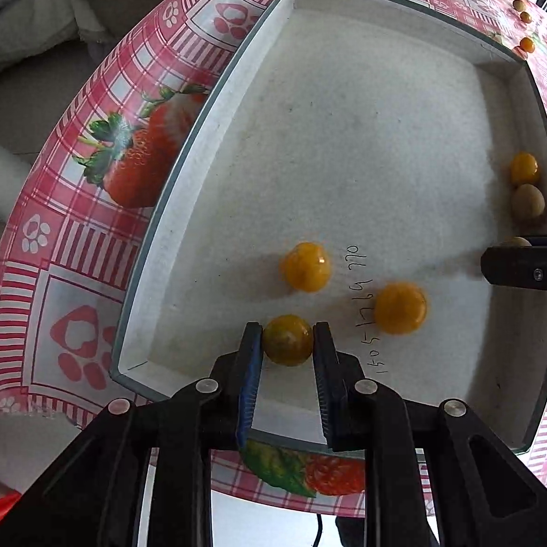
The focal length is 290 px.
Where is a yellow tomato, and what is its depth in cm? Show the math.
Location: (305, 267)
Edges: (289, 284), (326, 252)
Size in pixels = √((326 − 289)² + (284 − 252)²) = 49 px
Real size ≈ 2.1 cm
Distance = focal length × real size ÷ size in pixels = 290 × 2.1 ÷ 49 = 12.4 cm
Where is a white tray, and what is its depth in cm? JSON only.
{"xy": [362, 124], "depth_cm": 15.5}
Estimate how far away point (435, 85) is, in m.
0.165
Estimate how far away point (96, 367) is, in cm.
12.2
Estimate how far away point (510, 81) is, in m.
0.167
